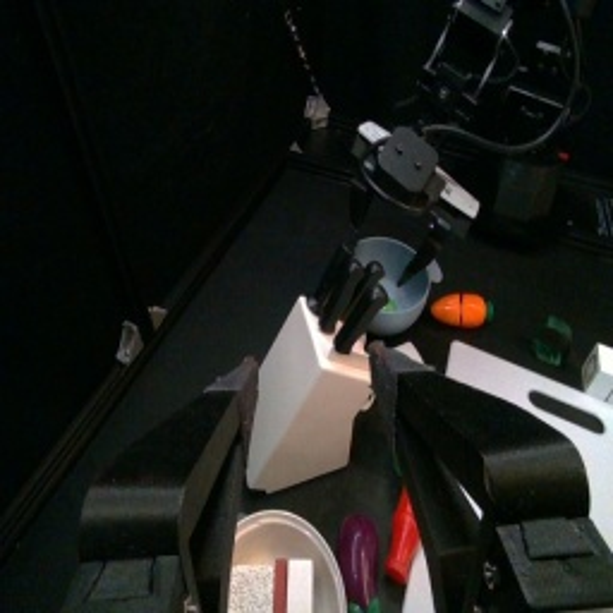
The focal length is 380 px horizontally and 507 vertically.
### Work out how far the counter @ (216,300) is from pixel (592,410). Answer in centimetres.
Approx. 49.2 centimetres

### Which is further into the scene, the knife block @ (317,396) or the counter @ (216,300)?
The counter

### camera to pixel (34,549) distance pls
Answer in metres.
Approx. 0.350 metres

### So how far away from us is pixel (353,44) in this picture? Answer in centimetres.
Approx. 83.0 centimetres

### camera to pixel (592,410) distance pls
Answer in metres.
Approx. 0.443 metres

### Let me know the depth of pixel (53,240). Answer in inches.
Approx. 14.0 inches

